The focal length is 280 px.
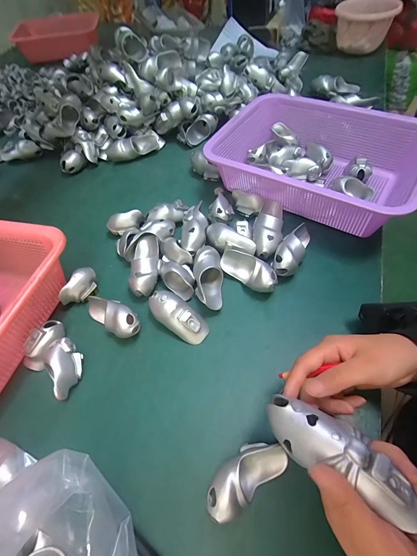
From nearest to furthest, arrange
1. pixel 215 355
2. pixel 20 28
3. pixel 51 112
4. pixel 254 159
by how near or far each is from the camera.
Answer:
1. pixel 215 355
2. pixel 254 159
3. pixel 51 112
4. pixel 20 28

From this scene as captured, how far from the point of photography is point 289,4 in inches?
32.51

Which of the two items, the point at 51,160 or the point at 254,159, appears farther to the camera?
the point at 51,160

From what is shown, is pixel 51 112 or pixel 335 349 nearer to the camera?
pixel 335 349

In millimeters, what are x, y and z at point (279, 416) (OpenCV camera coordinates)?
(52, 102, 206)

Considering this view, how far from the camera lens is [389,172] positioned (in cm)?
46.9

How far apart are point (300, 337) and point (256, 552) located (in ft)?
0.651

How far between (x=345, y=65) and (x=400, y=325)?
0.848 m

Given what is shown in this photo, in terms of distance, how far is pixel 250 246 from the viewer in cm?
38.2

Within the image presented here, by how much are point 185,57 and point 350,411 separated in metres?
0.643

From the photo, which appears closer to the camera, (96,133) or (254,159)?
(254,159)

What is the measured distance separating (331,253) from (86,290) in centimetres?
34.2

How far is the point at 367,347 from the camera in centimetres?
23.4

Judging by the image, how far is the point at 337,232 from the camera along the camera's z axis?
0.410m

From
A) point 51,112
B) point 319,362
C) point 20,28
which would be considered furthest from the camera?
point 20,28

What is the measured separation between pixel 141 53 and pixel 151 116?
11.5 centimetres

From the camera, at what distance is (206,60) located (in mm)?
576

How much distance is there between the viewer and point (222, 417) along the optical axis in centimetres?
28.8

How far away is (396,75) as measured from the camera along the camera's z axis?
162.6 cm

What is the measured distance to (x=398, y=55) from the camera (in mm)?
1633

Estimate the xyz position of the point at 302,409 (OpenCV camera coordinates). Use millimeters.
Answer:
(69, 96, 204)

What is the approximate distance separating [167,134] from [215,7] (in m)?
1.505

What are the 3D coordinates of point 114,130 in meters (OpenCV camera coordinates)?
(-0.181, -0.285, 0.541)
